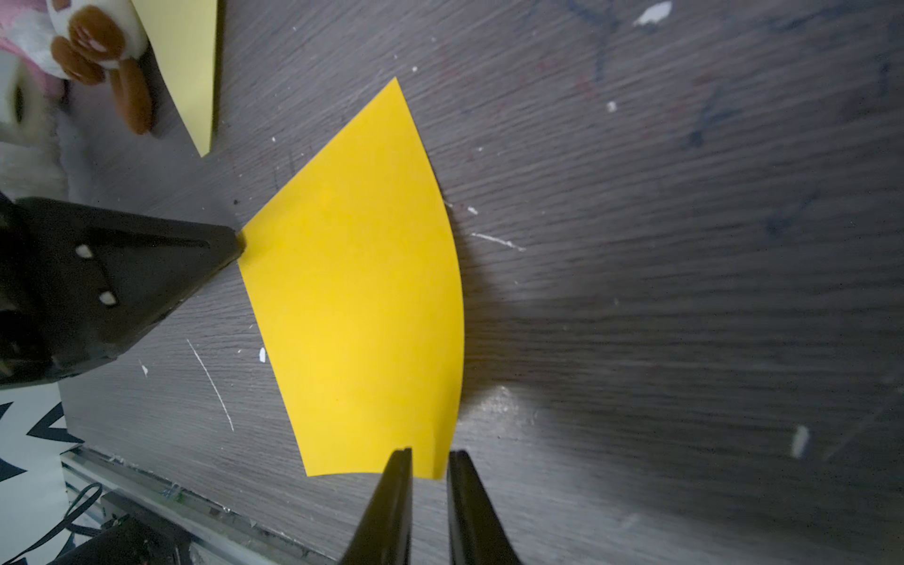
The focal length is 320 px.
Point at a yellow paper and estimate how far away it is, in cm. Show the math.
Position in the image: (350, 262)
Opposite edges: (316, 157), (420, 477)
Size in pixels = √((420 − 316)² + (477 − 157)²) = 336 px
Actual size ≈ 15.1 cm
Distance from the camera = focal length × actual size ÷ size in pixels = 320 × 15.1 ÷ 336 = 14.4 cm
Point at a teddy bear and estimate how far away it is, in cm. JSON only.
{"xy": [99, 45], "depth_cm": 19.7}
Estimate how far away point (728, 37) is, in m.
0.081
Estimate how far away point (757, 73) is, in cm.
8.0
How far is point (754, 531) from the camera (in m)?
0.091
